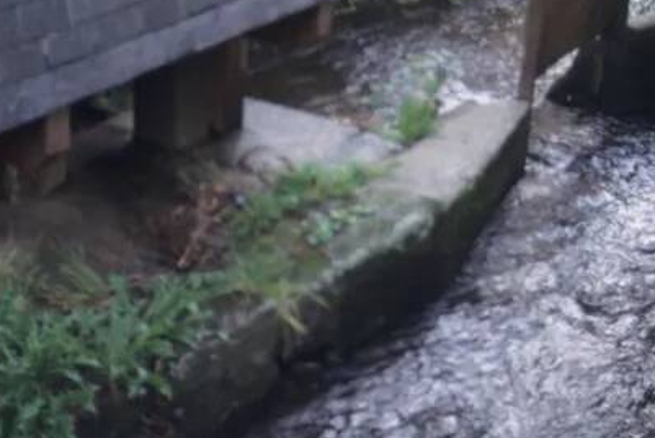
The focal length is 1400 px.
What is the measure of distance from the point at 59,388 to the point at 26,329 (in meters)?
0.25

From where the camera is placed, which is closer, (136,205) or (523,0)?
(136,205)

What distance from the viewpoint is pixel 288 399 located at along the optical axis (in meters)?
5.83

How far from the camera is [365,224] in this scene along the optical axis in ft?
20.9

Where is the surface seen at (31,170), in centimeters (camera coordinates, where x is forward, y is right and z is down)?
(591, -125, -20)

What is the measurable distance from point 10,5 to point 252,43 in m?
4.93

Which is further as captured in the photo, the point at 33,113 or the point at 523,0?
the point at 523,0

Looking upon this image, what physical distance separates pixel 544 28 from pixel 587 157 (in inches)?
32.6

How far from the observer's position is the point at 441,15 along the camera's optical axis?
10945 mm

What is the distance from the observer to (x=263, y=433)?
562cm

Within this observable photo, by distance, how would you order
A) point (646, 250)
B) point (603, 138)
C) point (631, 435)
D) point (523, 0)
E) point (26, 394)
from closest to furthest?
1. point (26, 394)
2. point (631, 435)
3. point (646, 250)
4. point (603, 138)
5. point (523, 0)

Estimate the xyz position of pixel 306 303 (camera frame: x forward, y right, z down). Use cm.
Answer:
(589, -9, 35)

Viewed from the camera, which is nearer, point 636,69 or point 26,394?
point 26,394

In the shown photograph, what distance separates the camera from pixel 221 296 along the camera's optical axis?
5.72m

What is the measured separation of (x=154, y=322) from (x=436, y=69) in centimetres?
450

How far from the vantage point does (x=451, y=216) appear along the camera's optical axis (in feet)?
22.4

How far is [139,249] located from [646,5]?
5487 millimetres

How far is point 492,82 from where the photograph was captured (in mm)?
9736

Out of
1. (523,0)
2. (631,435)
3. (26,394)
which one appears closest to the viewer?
(26,394)

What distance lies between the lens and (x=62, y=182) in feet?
20.9

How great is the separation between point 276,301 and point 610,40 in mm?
4584

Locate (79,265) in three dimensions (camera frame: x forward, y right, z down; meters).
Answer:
(5.56, -0.99, 0.18)

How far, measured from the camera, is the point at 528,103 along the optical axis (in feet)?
26.9
